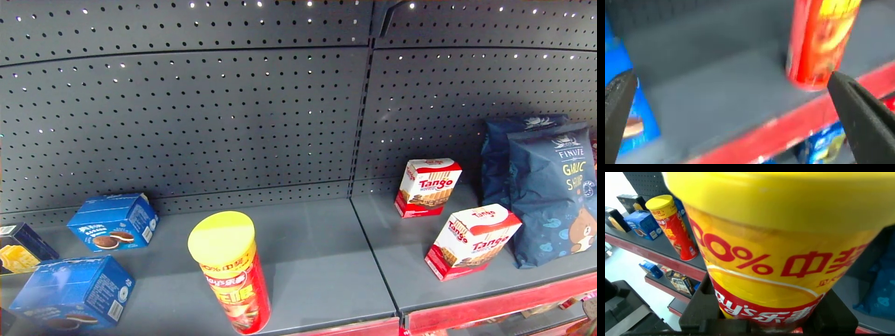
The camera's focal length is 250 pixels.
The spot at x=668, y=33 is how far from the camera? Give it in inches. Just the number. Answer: 16.9
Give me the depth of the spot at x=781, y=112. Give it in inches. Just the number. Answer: 12.1
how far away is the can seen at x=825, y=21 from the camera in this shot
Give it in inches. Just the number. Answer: 10.6
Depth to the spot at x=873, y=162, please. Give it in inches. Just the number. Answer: 3.7
